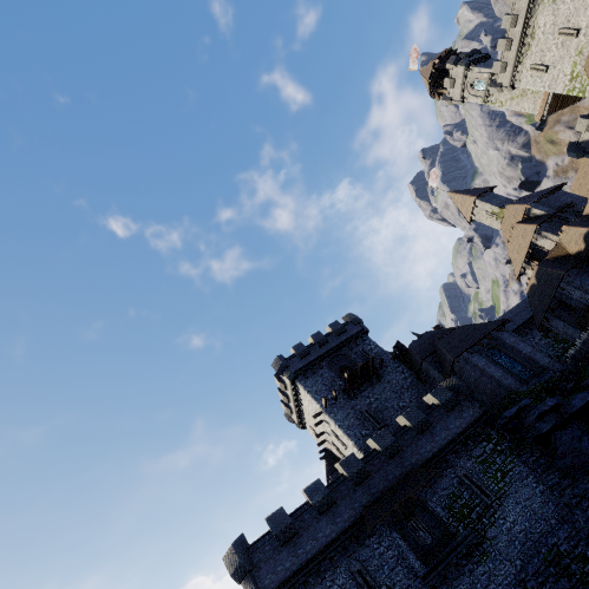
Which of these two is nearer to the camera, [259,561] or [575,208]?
[259,561]

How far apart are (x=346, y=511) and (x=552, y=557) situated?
1162 cm

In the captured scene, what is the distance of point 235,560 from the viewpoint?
21.7m

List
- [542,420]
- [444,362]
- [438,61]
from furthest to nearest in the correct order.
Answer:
1. [438,61]
2. [444,362]
3. [542,420]

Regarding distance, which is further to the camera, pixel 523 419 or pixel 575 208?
pixel 575 208

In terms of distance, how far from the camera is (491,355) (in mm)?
31980

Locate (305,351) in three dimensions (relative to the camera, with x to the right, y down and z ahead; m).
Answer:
(1.20, 6.29, 40.68)

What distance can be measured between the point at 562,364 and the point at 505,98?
46884 millimetres

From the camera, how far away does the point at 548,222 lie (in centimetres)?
4001

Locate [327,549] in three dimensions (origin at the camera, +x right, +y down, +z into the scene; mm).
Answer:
(2043, 15578, 22009)

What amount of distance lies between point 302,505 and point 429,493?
27.3ft

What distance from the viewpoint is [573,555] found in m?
20.3

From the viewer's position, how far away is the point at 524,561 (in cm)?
2068

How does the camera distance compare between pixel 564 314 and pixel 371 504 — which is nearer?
pixel 371 504

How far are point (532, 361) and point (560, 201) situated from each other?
22751 mm

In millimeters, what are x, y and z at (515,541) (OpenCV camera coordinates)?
(13077, 14639, 21473)

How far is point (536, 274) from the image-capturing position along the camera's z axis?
37.1m

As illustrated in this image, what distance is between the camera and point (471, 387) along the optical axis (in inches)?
1167

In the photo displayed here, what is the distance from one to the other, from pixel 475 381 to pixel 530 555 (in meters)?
12.9

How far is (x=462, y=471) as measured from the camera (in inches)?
972

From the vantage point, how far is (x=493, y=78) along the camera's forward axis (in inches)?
2351

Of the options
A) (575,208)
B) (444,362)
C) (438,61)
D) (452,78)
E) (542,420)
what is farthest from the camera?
(438,61)

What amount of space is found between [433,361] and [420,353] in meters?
1.50
